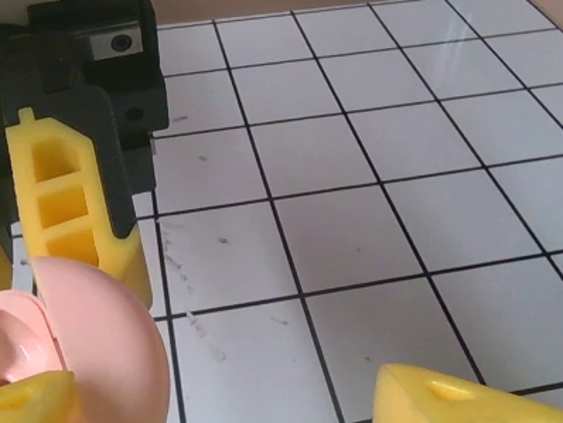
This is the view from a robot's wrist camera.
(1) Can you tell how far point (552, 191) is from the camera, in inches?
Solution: About 20.3 in.
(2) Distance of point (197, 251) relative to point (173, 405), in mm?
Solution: Somewhere around 127 mm.
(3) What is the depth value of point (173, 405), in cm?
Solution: I'd estimate 36.5 cm.
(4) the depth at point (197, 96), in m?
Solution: About 0.580 m from the camera.
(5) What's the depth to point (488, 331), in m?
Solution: Approximately 0.419 m.
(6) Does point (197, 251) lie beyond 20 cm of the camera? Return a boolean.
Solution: True
